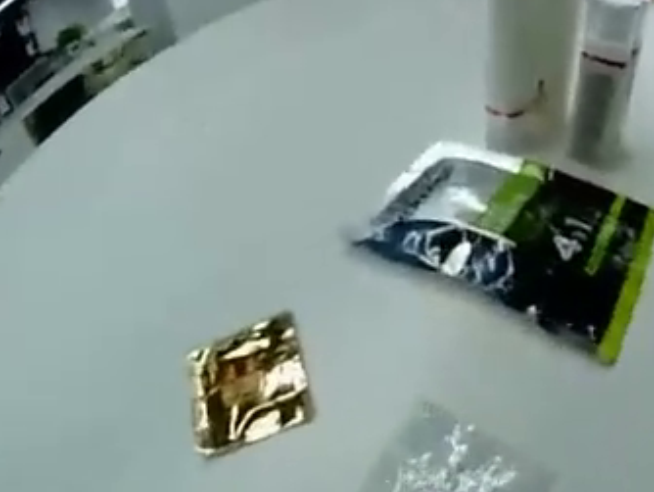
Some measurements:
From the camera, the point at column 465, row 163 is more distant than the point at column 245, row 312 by 3.5 centimeters.
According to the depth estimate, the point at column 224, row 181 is 32.8 centimeters from the camera.
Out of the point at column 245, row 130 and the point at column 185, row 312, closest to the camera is the point at column 185, row 312.
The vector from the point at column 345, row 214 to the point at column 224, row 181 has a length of 12.4 centimeters.
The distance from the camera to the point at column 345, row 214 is 25.7 centimeters.
